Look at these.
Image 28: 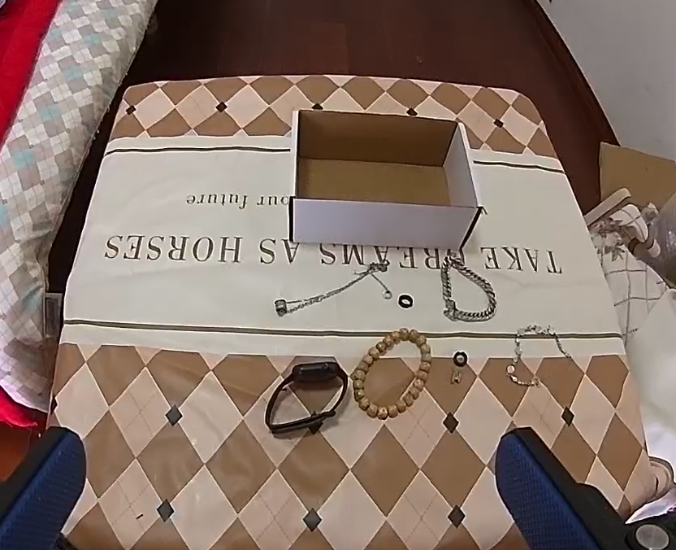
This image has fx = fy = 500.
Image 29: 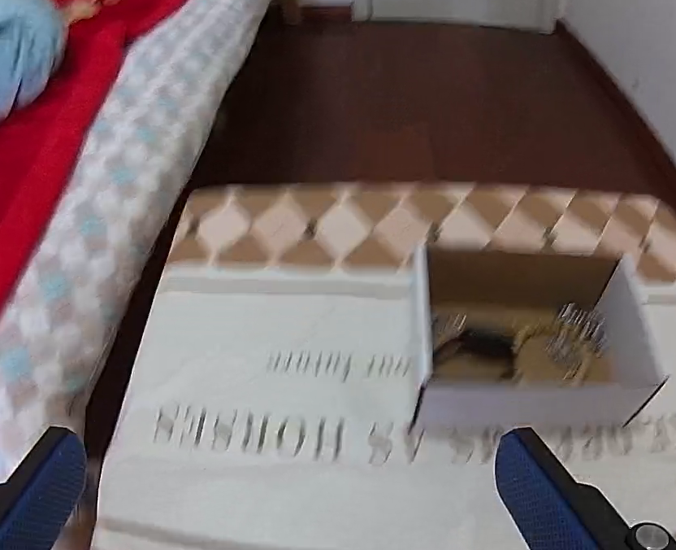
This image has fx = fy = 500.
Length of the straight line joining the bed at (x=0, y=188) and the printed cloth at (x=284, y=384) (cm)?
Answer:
Approx. 41 cm
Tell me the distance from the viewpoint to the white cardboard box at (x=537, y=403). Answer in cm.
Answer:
Approx. 31 cm
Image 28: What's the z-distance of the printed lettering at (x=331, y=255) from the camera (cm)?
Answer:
Approx. 50 cm
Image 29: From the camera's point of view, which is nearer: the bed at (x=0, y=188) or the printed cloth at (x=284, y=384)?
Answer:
The printed cloth
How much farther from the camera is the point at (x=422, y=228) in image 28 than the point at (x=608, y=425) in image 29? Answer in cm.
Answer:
14 cm
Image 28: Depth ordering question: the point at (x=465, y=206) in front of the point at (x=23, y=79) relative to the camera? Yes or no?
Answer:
Yes
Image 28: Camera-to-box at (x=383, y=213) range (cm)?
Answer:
Approx. 46 cm
